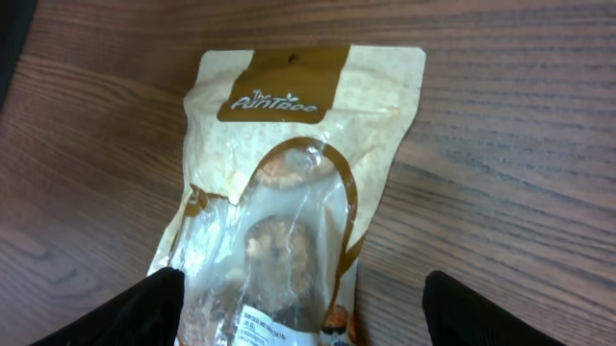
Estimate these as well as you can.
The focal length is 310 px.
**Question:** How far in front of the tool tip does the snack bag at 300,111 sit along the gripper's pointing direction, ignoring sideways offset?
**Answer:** 10.3 centimeters

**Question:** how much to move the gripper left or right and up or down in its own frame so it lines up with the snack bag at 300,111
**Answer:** Left: 0.3 centimeters; up: 2.9 centimeters

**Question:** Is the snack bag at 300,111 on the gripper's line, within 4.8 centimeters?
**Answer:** Yes

